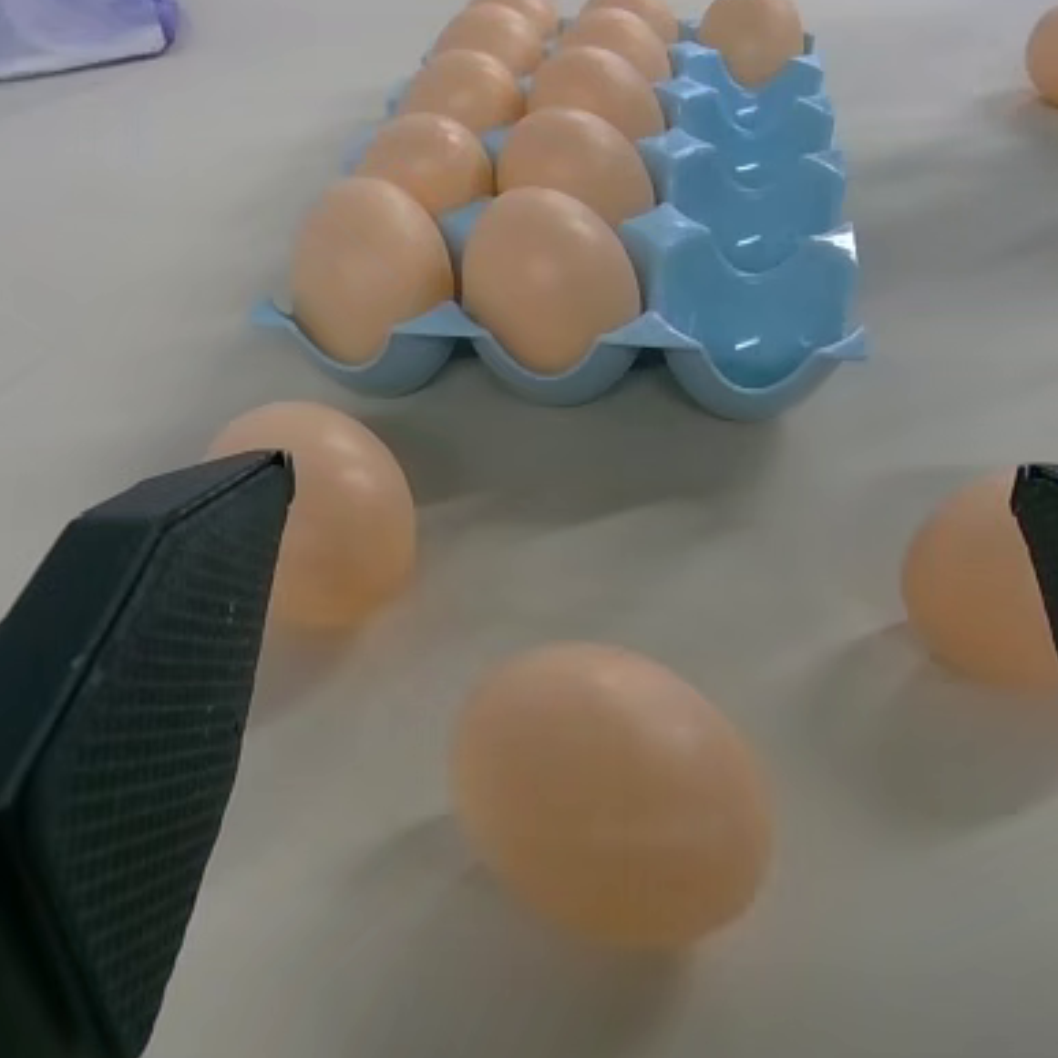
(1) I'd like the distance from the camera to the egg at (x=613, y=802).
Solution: 14.0 cm
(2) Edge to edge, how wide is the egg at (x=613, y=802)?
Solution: 4.7 cm
